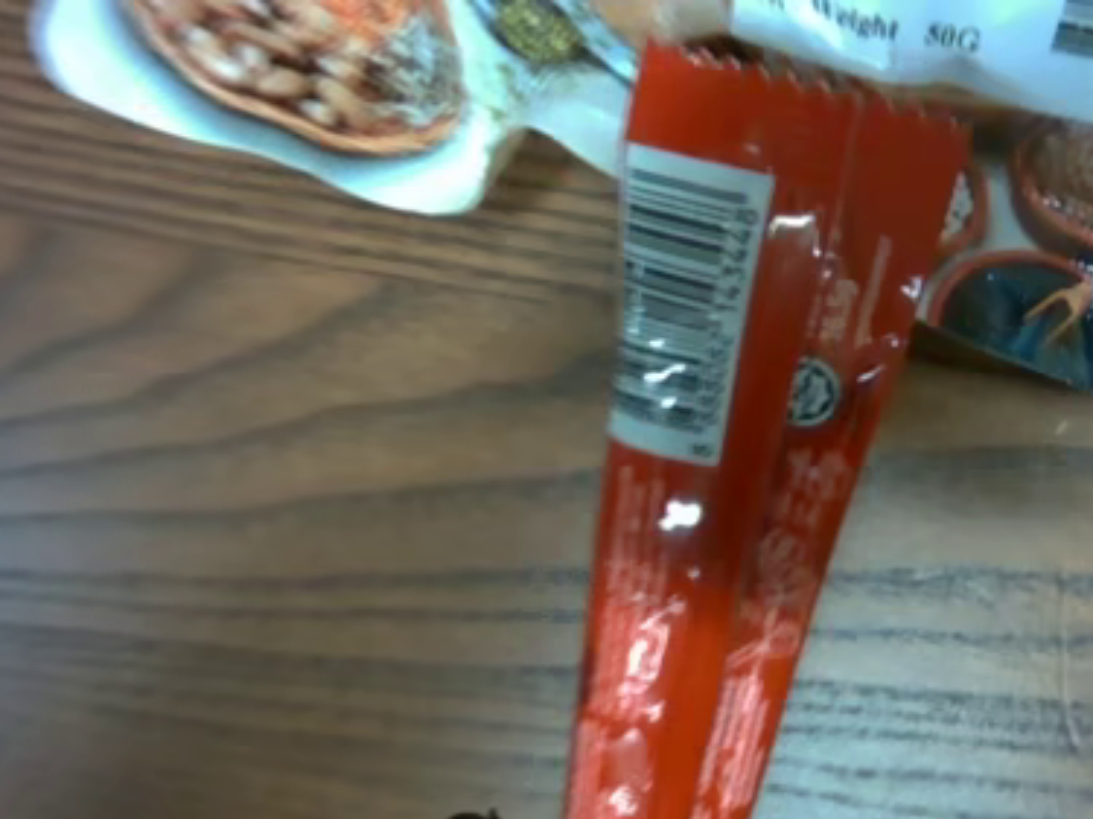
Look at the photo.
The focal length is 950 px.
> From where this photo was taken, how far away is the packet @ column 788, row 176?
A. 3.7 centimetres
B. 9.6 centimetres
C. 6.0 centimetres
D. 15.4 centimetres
B.
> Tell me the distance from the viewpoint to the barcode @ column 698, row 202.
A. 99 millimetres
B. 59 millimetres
A.
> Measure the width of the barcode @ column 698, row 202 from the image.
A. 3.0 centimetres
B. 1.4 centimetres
B.
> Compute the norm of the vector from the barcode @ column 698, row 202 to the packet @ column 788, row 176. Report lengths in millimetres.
10 millimetres
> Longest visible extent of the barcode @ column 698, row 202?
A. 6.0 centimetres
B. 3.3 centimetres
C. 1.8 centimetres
B.
